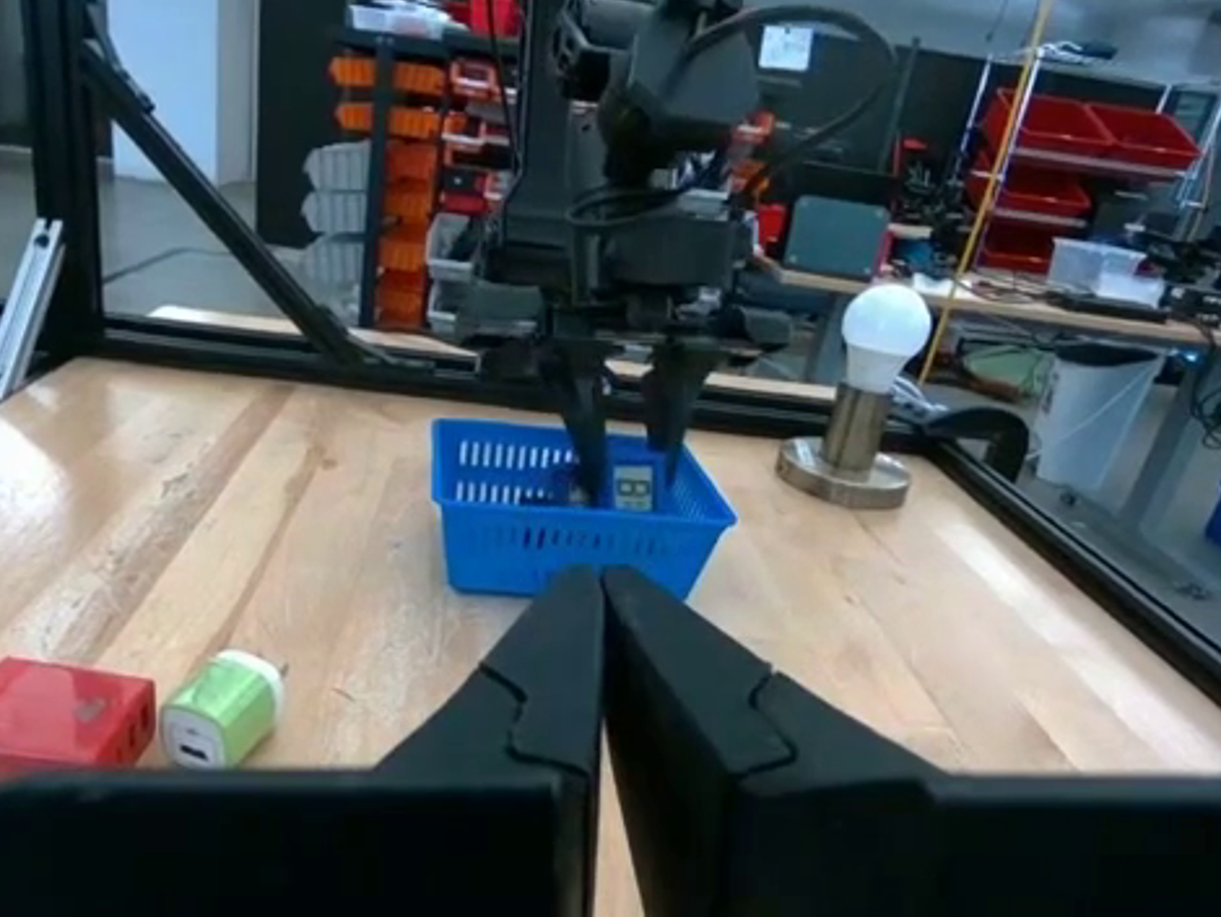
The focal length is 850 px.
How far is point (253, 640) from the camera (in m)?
0.376
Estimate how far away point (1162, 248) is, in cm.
263.3
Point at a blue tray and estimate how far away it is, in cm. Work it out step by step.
Location: (518, 536)
Opposite edges: (439, 506), (730, 510)
Apparent size = √((730 - 439)² + (510 - 506)²) = 291 px
True size ≈ 15.1 cm
Distance = focal length · true size / apparent size = 850 · 15.1 / 291 = 44.1 cm
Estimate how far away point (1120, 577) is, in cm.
51.6
